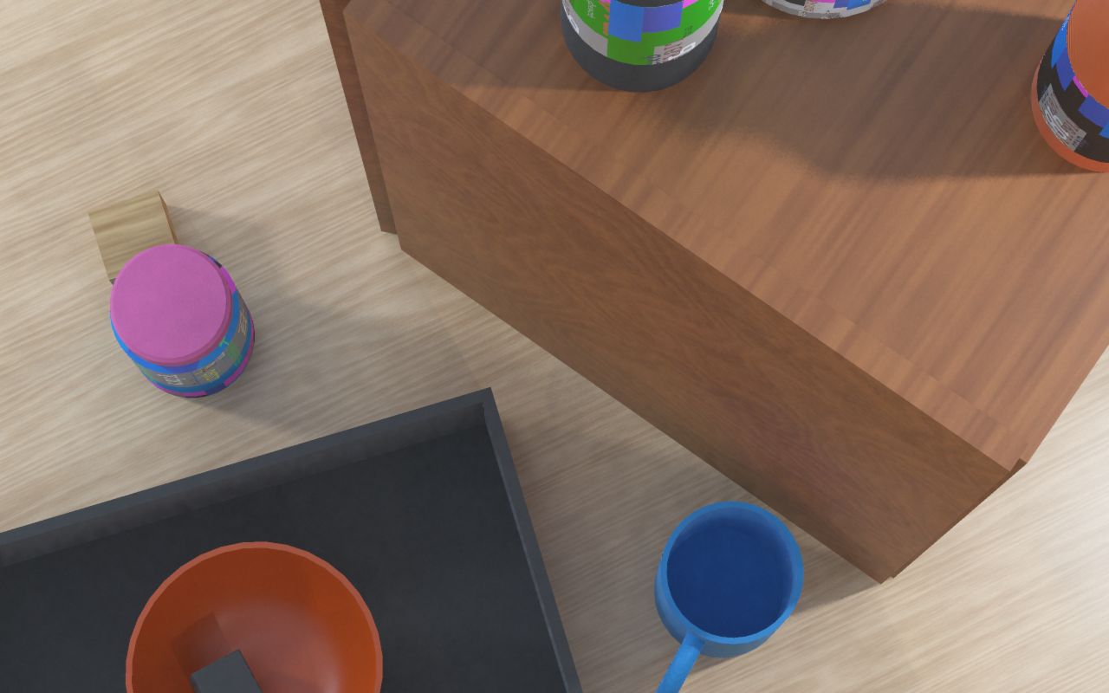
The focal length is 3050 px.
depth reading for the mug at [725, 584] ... 156 centimetres.
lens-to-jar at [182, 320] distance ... 148 centimetres.
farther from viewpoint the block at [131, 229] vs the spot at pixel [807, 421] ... The block at [131, 229].
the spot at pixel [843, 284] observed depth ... 113 centimetres.
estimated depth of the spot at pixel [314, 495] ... 157 centimetres.
